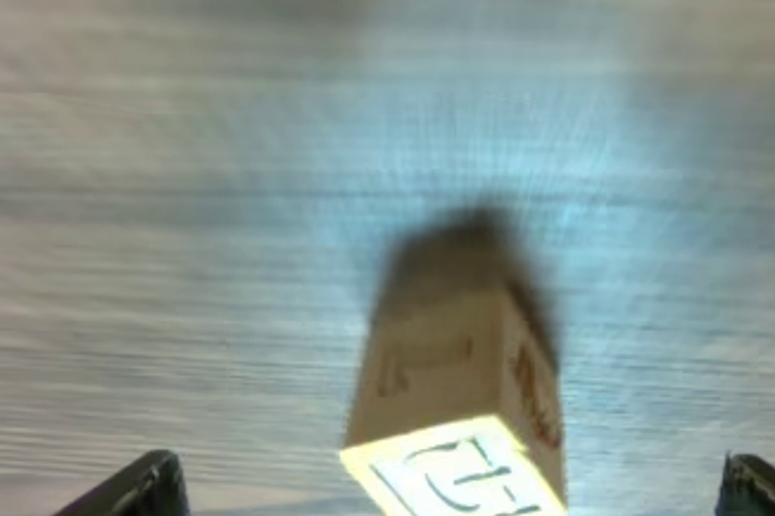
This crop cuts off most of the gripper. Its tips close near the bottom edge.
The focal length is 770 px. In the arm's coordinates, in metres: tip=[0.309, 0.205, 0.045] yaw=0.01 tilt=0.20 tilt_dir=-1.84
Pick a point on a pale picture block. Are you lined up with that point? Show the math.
Pale picture block: at (450, 455)
Spot straight below the gripper: (464, 239)
Gap right in the image ≈ -0.001 m
Gap up in the image ≈ -0.020 m
Image right, in the arm's axes = (cos(yaw), sin(yaw)) = (cos(0.01), sin(0.01)) = (1.000, 0.010)
Image up, in the arm's axes = (-sin(yaw), cos(yaw)) = (-0.010, 1.000)
Move = gap right × image right + gap up × image up = -0.001 × (1.000, 0.010) + (-0.020) × (-0.010, 1.000) = (-0.001, -0.020) m
Goal = tip + move = (0.309, 0.205) + (-0.001, -0.020) = (0.308, 0.185) m
Length of the move = √((-0.001)² + (-0.020)²) = 0.02002 m
Lined up (within 0.02 m)? 0.02002 ≥ 0.02, so no
